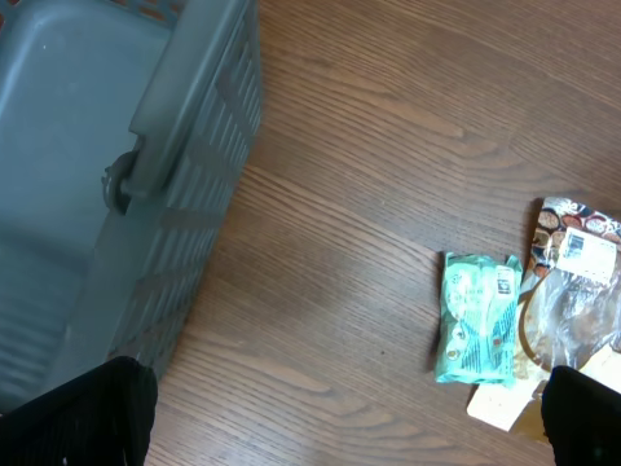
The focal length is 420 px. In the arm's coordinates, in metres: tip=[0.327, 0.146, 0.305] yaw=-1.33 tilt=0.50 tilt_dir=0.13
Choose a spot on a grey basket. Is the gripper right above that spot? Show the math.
Grey basket: at (76, 82)
Going straight down, the gripper lands at: (324, 282)
Error right in the picture ~ -0.228 m
Error up in the picture ~ 0.183 m
Picture right, in the arm's axes = (cos(yaw), sin(yaw)) = (cos(-1.33), sin(-1.33)) = (0.238, -0.971)
Picture up, in the arm's axes = (-sin(yaw), cos(yaw)) = (0.971, 0.238)
Move = error right * picture right + error up * picture up = -0.228 * (0.238, -0.971) + 0.183 * (0.971, 0.238) = (0.123, 0.265) m
Target = tip + move = (0.327, 0.146) + (0.123, 0.265) = (0.450, 0.411) m
Length of the move = sqrt(0.123**2 + 0.265**2) = 0.292 m
Lined up (within 0.02 m)? 0.292 >= 0.02, so no
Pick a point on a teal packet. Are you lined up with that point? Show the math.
Teal packet: at (479, 289)
Going straight down, the gripper lands at: (324, 282)
Error right in the picture ~ 0.143 m
Error up in the picture ~ -0.004 m
Picture right, in the arm's axes = (cos(yaw), sin(yaw)) = (cos(-1.33), sin(-1.33)) = (0.238, -0.971)
Picture up, in the arm's axes = (-sin(yaw), cos(yaw)) = (0.971, 0.238)
Move = error right * picture right + error up * picture up = 0.143 * (0.238, -0.971) + (-0.004) * (0.971, 0.238) = (0.030, -0.140) m
Target = tip + move = (0.327, 0.146) + (0.030, -0.140) = (0.357, 0.006) m
Length of the move = sqrt(0.030**2 + (-0.140)**2) = 0.143 m
Lined up (within 0.02 m)? 0.143 >= 0.02, so no
